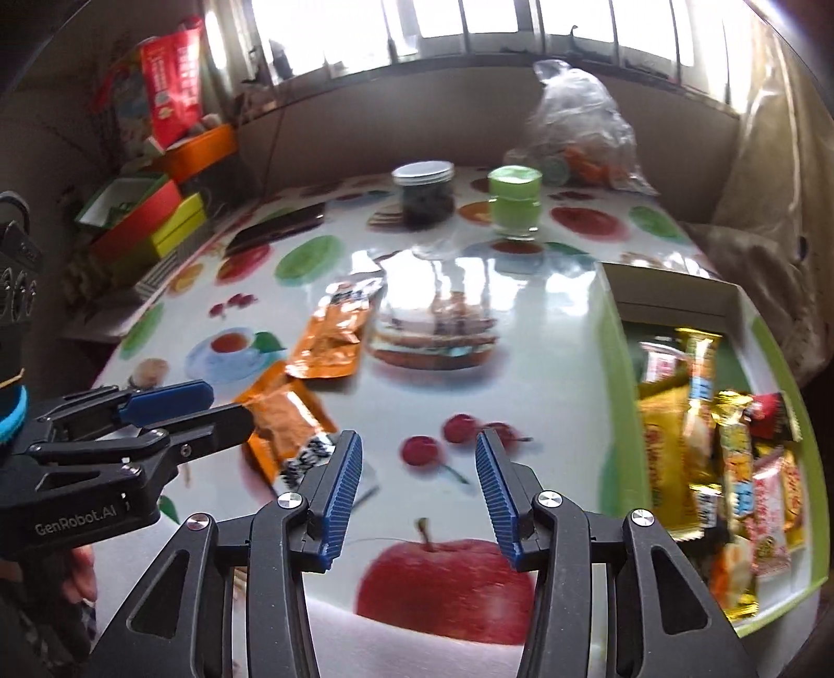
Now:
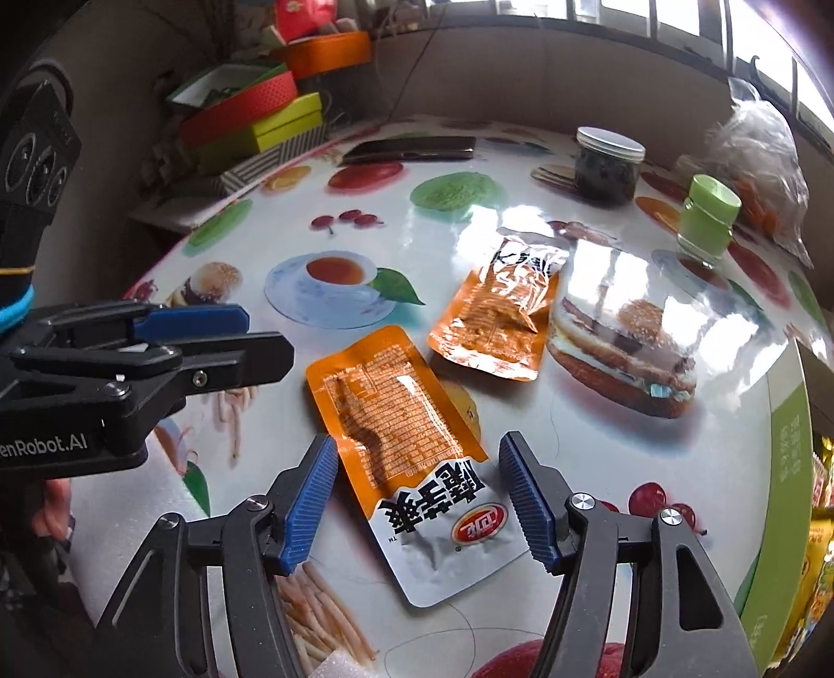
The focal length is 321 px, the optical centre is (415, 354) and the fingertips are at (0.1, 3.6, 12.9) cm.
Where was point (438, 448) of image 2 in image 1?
[307, 430]
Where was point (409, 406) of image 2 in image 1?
[289, 409]
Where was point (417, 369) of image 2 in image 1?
[294, 385]
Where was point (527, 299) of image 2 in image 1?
[350, 322]
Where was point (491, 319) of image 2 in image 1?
[326, 344]
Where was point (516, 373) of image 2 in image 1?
[342, 372]
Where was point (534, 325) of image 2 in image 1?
[356, 338]
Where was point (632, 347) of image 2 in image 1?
[433, 329]
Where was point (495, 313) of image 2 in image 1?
[327, 339]
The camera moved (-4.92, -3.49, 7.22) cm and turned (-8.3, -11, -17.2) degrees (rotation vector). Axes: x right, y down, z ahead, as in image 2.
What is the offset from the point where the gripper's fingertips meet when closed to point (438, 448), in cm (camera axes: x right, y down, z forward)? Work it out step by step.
Same point in image 1: (307, 430)
Lens distortion: small
Corrected for the turn = (307, 430) rotated by (8.3, 11, 17.2) degrees = (363, 356)
Parallax in y = 356 - 448 = -92 px
Pixels from centre = 356 - 354 = 2 px
Depth = (focal length × move down - pixels from centre × move ahead) / parallax = (321 × (-3.49) - 2 × 7.22) / (-92) = (-1120.29 - 14.44) / (-92) = -1134.73 / (-92) = 12.3 cm
Right of the camera = (x - centre x) × depth / focal length = (438 - 415) × 12.3 / 321 = 0.9 cm
Down from the camera = (y - centre y) × depth / focal length = (448 - 354) × 12.3 / 321 = 3.6 cm
From the fingertips = (right, down, depth) - fingertips = (0.9, 3.6, 12.3) - (0.1, 3.6, 12.9) = (0.8, 0.0, -0.6) cm
Is that point where the fingertips would close? yes
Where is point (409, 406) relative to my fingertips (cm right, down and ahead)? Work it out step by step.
Same point in image 1: (289, 409)
Lens distortion: small
Corrected for the turn = (289, 409) rotated by (8.3, 11, 17.2) degrees = (353, 333)
Parallax in y = 333 - 406 = -73 px
Pixels from centre = 333 - 354 = -21 px
Depth = (focal length × move down - pixels from centre × move ahead) / parallax = (321 × (-3.49) - (-21) × 7.22) / (-73) = (-1120.29 - (-151.62)) / (-73) = -968.67 / (-73) = 13.3 cm
Right of the camera = (x - centre x) × depth / focal length = (409 - 415) × 13.3 / 321 = -0.2 cm
Down from the camera = (y - centre y) × depth / focal length = (406 - 354) × 13.3 / 321 = 2.2 cm
From the fingertips = (right, down, depth) - fingertips = (-0.2, 2.2, 13.3) - (0.1, 3.6, 12.9) = (-0.3, -1.4, 0.4) cm
Is that point where the fingertips would close? maybe
